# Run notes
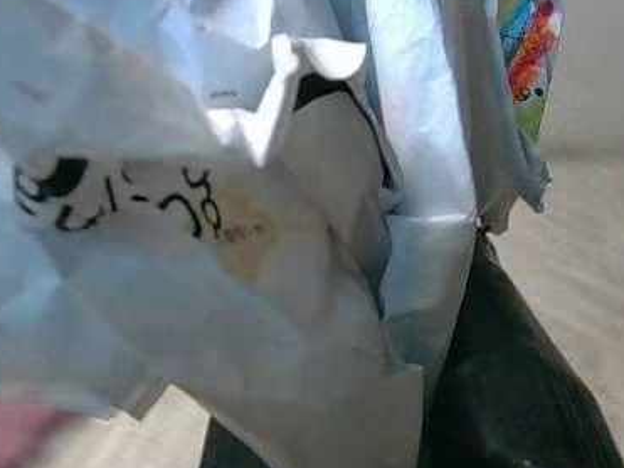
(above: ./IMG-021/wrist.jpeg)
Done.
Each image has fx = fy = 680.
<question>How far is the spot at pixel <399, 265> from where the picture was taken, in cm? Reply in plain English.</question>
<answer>The depth of the spot at pixel <399, 265> is 6.7 cm.</answer>
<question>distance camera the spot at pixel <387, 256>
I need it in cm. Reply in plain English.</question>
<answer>The spot at pixel <387, 256> is at a depth of 6.9 cm.</answer>
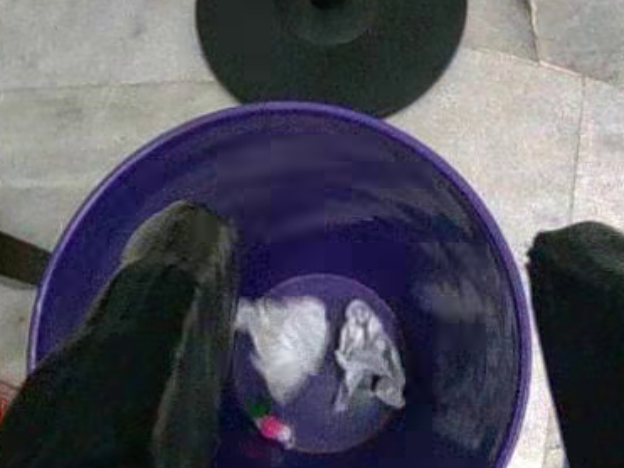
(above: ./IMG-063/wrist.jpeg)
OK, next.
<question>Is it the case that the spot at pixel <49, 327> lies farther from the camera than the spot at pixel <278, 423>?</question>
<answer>nope</answer>
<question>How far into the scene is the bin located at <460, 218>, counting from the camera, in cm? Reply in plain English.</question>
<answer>The picture puts the bin located at <460, 218> at a depth of 39.1 cm.</answer>
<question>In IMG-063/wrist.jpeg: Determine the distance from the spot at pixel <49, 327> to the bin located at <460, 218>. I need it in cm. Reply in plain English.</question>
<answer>Taking depth into account, the spot at pixel <49, 327> and the bin located at <460, 218> are 23.0 cm apart.</answer>
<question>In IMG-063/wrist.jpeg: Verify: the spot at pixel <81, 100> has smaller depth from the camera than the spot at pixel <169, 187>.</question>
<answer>nope</answer>
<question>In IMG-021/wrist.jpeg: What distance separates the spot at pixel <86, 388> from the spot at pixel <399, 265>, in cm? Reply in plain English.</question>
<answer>The 3D distance between the spot at pixel <86, 388> and the spot at pixel <399, 265> comes to 3.3 cm.</answer>
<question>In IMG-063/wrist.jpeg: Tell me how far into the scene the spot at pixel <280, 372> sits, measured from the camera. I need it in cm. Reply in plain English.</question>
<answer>The camera sees the spot at pixel <280, 372> at a depth of 61.0 cm.</answer>
